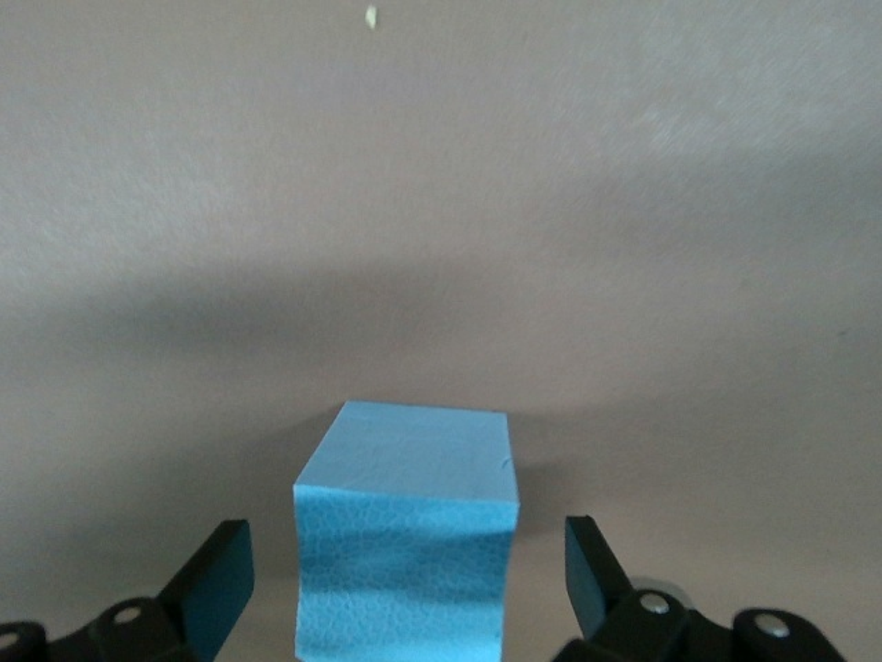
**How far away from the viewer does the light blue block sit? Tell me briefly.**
Depth: 13.8 cm.

